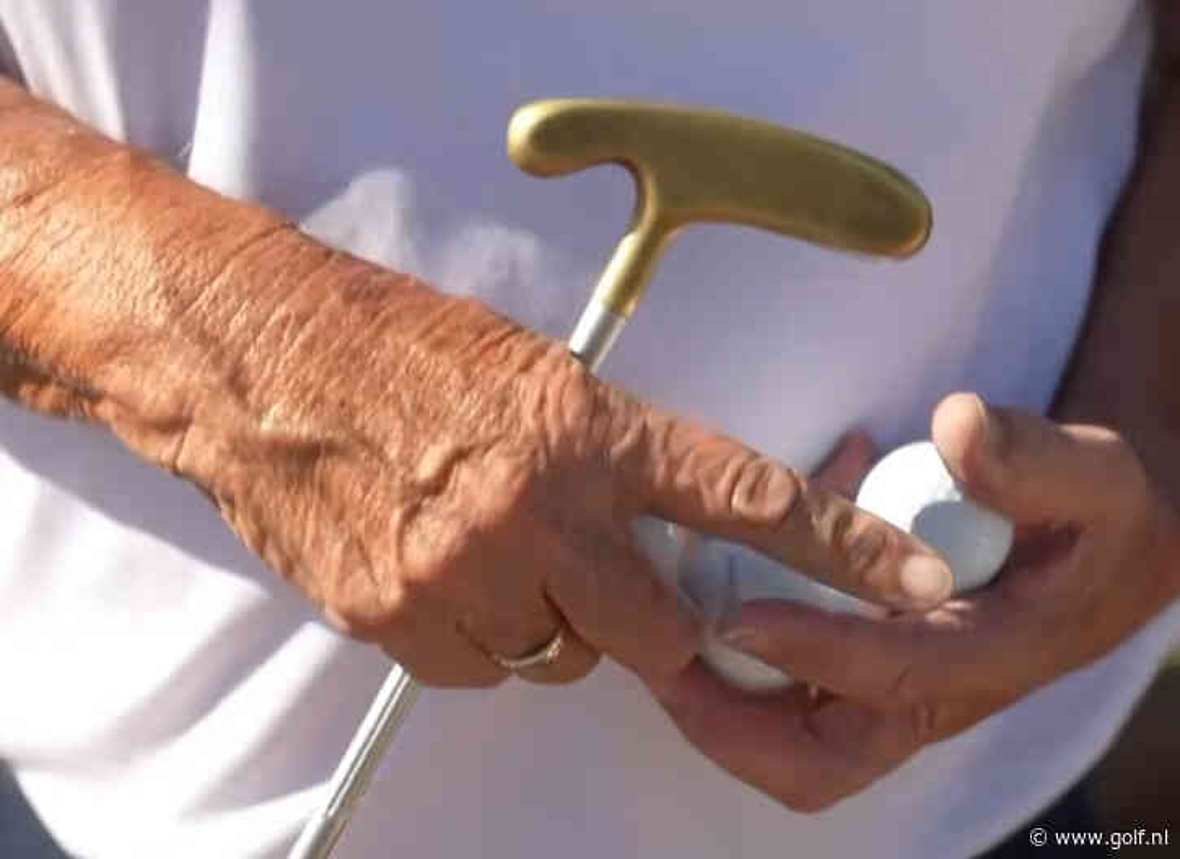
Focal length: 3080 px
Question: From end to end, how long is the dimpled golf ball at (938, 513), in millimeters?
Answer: Somewhere around 43 millimetres.

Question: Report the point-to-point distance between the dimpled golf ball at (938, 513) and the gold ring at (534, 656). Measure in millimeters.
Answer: Approximately 115 millimetres.

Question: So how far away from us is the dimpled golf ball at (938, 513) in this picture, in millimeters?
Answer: Close to 823 millimetres.

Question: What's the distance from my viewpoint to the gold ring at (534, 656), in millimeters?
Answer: I'd say 807 millimetres.

